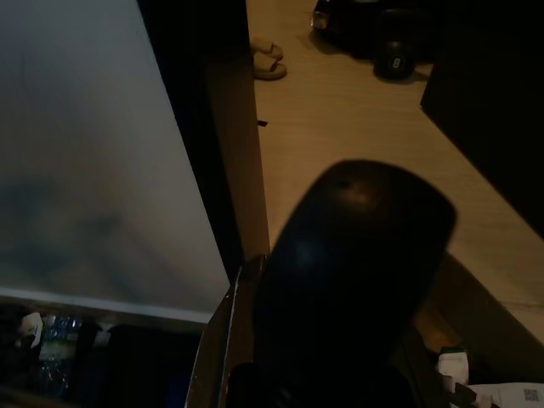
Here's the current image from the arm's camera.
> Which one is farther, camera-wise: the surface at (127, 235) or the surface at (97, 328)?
the surface at (97, 328)
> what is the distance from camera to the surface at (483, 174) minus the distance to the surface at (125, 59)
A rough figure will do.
about 690 mm
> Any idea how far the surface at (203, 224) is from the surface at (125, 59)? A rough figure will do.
about 202 mm
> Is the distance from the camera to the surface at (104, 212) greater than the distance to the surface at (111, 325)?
no
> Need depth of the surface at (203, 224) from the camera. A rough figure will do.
about 386 mm
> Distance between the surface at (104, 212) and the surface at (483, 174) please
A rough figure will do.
about 927 mm
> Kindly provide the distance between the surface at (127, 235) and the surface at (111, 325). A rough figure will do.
about 357 mm
